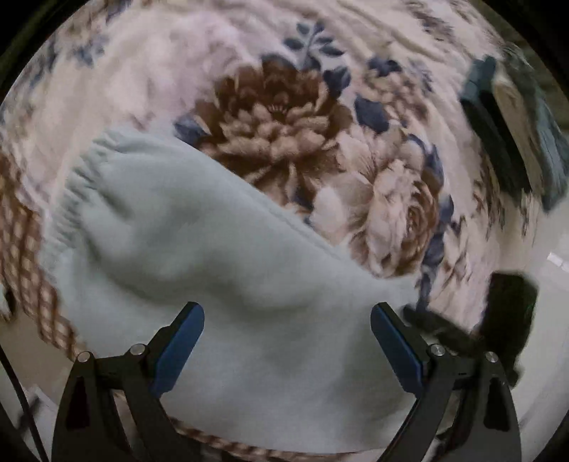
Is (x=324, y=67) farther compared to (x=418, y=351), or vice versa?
(x=324, y=67)

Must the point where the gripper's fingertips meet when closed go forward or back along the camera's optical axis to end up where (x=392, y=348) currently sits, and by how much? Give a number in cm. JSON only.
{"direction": "back", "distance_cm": 4.7}

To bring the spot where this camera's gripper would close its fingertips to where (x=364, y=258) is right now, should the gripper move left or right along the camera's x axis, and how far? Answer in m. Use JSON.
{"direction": "right", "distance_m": 0.079}

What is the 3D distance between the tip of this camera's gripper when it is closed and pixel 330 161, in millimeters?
130

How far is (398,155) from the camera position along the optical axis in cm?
20.8

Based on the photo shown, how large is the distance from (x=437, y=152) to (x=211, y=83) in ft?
0.929

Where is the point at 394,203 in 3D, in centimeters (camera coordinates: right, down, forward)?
(11.7, -4.1, 21.5)

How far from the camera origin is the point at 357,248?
0.210 meters

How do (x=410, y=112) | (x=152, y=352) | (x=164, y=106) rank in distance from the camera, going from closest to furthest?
(x=152, y=352) → (x=164, y=106) → (x=410, y=112)

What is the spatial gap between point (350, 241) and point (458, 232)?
0.206m

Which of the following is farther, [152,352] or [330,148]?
[330,148]

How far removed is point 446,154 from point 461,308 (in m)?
0.265

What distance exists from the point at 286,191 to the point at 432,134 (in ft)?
0.721

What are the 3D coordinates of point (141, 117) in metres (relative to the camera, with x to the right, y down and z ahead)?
(-0.134, -0.112, 0.143)

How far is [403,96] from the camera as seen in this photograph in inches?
7.81

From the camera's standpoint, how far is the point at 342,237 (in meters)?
0.203

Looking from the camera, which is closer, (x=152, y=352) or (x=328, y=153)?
(x=152, y=352)

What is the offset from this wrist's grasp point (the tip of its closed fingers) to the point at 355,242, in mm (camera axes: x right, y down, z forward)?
(67, -33, 77)

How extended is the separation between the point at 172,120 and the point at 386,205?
0.226 meters

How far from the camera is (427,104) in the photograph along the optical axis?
0.209 meters

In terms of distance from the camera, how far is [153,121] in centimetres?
14.7

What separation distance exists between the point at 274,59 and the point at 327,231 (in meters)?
0.184

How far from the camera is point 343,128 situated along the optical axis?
189 millimetres

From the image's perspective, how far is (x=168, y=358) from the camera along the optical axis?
0.221 feet

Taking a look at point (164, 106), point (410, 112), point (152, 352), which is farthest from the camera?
point (410, 112)

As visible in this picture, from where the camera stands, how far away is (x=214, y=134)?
0.166 metres

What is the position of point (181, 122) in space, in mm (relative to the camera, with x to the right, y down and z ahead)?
(-94, -104, 155)
